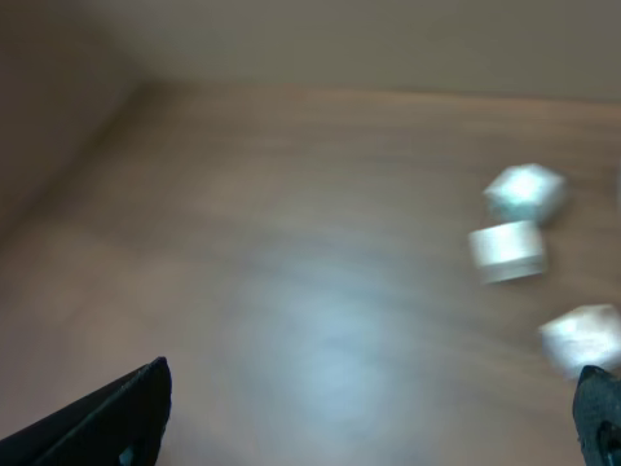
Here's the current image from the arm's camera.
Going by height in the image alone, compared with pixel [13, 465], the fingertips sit higher.
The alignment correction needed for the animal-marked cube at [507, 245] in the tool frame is 92 millimetres right and 57 millimetres down.
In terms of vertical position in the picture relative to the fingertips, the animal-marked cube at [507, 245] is further up.
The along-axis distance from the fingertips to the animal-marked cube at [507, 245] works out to 189 millimetres.
